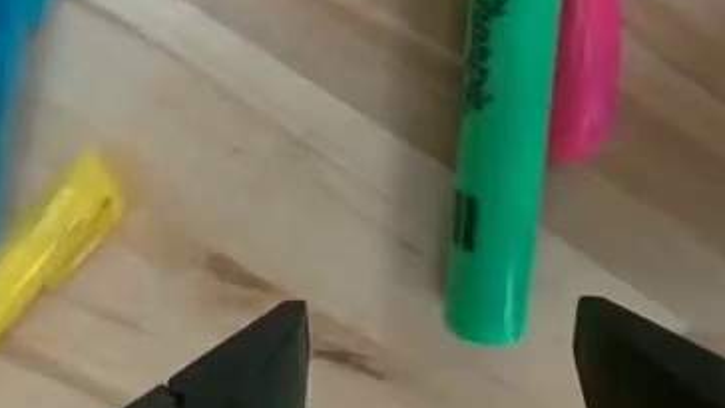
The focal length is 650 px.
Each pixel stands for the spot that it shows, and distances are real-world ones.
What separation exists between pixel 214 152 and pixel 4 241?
0.165 ft

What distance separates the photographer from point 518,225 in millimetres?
128

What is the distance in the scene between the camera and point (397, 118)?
0.139 m

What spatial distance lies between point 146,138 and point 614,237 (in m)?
0.107

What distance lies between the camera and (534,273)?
0.492ft

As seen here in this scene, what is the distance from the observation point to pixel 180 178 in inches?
5.60

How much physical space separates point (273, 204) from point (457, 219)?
0.041 meters

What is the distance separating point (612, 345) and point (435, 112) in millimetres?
67

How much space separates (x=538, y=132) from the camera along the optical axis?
0.404ft

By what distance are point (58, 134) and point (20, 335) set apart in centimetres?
5.0

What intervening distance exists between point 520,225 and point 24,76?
4.17 inches

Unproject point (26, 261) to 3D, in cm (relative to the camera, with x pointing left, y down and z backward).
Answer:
(7.0, 1.2, -13.7)

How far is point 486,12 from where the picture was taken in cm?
11.8

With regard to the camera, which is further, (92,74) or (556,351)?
(556,351)

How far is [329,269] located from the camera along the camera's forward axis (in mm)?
149

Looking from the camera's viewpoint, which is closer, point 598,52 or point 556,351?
point 598,52

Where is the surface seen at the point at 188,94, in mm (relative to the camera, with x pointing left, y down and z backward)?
(36, -23, -137)

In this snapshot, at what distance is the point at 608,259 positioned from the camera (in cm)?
14.9

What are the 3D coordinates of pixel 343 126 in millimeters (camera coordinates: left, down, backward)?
(4, -17, -139)

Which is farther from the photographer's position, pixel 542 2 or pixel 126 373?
pixel 126 373

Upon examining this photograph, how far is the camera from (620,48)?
12.9 centimetres
